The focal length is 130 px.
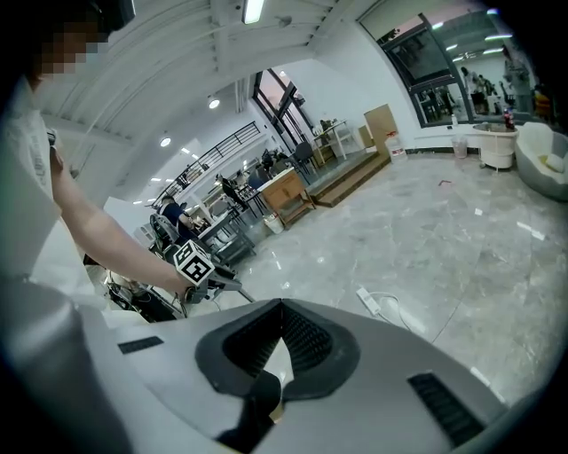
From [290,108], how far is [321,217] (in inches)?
193.09

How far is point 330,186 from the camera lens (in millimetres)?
2062

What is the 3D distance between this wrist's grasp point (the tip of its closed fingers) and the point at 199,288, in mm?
280

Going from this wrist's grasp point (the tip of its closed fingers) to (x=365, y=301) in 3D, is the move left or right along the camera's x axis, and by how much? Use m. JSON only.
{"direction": "right", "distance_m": 0.501}

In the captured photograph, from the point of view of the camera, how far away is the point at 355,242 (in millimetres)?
1101

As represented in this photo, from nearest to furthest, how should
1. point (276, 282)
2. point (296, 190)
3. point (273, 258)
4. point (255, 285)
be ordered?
point (276, 282)
point (255, 285)
point (273, 258)
point (296, 190)

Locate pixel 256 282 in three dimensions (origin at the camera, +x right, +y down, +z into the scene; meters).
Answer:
(-0.311, 0.592, 1.505)

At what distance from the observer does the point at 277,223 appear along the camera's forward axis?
6.960ft

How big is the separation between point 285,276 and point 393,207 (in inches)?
51.81

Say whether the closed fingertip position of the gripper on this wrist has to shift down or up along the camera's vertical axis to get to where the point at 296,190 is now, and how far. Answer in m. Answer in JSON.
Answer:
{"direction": "up", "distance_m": 0.681}

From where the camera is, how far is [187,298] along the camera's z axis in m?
0.290

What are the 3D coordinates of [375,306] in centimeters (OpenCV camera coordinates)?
(52.8, 41.8, 60.4)

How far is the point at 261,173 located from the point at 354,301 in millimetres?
2515

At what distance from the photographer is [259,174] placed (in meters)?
2.419

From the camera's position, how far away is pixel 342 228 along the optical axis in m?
1.359

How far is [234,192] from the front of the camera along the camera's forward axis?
14.217 ft

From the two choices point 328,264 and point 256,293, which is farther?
point 256,293

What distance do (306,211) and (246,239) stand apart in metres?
1.125

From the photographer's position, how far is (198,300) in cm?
30.5

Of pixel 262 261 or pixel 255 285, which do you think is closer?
pixel 255 285

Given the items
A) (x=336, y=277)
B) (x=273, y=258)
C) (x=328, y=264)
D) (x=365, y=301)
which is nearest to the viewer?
(x=365, y=301)

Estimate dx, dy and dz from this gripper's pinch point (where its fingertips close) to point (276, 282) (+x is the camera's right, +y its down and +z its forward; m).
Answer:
(-0.053, 0.458, 1.203)

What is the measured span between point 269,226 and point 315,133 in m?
2.546

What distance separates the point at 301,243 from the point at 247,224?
149.7 centimetres

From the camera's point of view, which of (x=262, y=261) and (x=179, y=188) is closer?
(x=262, y=261)

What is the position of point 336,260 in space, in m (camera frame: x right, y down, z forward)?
(0.468, 0.239, 1.084)

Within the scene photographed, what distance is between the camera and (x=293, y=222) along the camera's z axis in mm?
2213
